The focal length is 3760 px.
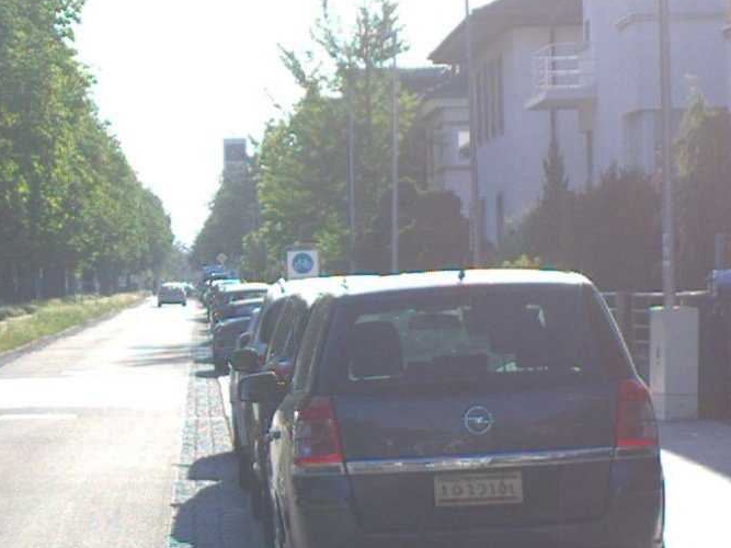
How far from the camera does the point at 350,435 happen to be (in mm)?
16550

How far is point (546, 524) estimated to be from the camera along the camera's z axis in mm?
16463

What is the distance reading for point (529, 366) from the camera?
1649 cm

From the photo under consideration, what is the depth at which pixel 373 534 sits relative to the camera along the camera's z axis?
16361 millimetres

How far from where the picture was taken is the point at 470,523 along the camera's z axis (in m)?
16.4

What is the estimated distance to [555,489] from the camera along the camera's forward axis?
1647cm

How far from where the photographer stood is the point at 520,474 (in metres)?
16.4

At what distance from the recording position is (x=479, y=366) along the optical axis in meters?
16.5

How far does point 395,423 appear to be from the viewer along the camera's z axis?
16435 mm
